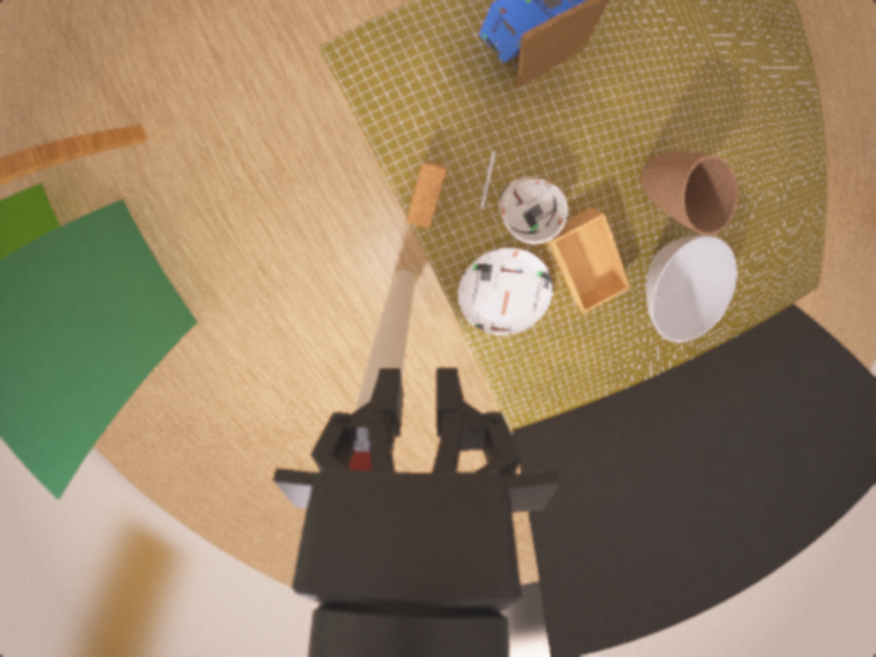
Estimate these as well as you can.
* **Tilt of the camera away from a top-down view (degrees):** 32
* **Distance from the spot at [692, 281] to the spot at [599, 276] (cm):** 18.5
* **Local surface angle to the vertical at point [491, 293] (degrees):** 90
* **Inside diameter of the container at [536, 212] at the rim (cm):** 7.6
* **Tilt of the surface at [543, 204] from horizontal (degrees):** 1
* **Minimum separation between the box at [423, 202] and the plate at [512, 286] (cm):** 7.9
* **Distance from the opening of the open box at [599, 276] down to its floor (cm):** 3.7
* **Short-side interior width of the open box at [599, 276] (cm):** 7.4
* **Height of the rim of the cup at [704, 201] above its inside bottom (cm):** 11.7
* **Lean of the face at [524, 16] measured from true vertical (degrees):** 90
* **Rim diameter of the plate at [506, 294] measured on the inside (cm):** 13.4
